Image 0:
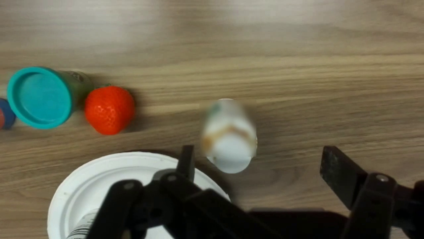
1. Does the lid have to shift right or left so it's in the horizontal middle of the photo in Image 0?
right
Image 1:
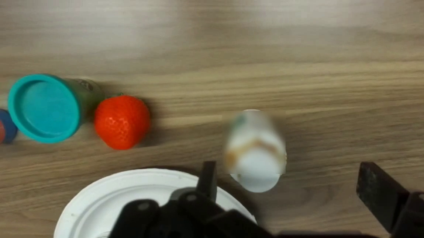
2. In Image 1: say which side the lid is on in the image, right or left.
left
